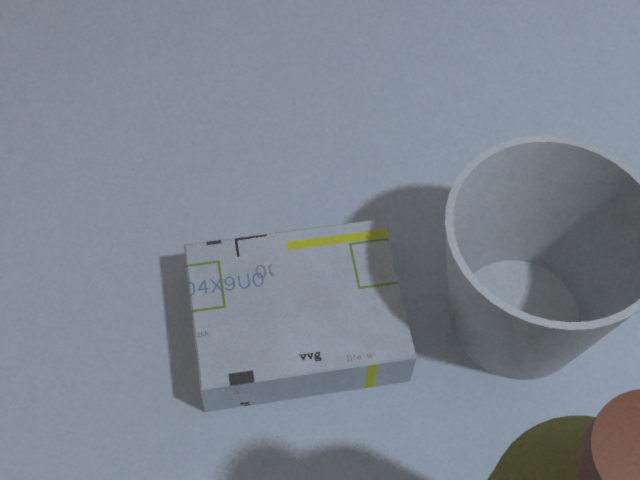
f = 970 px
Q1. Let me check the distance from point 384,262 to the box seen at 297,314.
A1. 4.4 cm

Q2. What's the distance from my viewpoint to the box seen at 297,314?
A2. 40.1 cm

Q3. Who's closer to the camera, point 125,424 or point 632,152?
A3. point 125,424

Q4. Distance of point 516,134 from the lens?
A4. 48.3 cm

